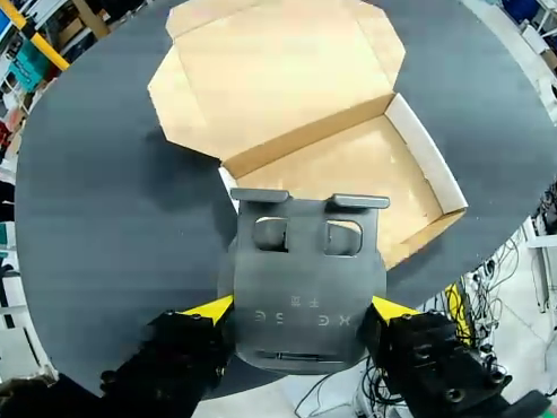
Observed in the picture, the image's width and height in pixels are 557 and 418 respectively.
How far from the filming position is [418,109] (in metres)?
0.243

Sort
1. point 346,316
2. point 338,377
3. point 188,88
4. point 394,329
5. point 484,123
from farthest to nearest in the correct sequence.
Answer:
point 338,377 → point 484,123 → point 188,88 → point 346,316 → point 394,329

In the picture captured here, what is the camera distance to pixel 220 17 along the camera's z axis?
0.563ft

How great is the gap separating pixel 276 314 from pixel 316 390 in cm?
99.7

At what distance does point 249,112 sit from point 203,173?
87mm

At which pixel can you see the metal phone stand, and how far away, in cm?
(301, 286), 8.9 cm

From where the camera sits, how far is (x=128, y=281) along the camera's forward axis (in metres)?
0.232

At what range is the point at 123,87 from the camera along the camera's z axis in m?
0.281

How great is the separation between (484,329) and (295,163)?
1.395m

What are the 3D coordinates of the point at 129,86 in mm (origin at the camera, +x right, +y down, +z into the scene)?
(-235, -187, 280)

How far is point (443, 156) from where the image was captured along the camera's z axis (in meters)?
0.231

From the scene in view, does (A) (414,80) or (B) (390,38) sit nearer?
(B) (390,38)

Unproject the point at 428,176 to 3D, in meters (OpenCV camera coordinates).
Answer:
(0.160, -0.035, 0.218)

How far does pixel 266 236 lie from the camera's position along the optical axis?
0.094m

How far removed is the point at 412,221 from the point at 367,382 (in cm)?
90.3

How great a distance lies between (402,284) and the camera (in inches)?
8.39

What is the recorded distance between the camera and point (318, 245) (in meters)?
0.091

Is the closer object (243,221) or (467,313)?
(243,221)
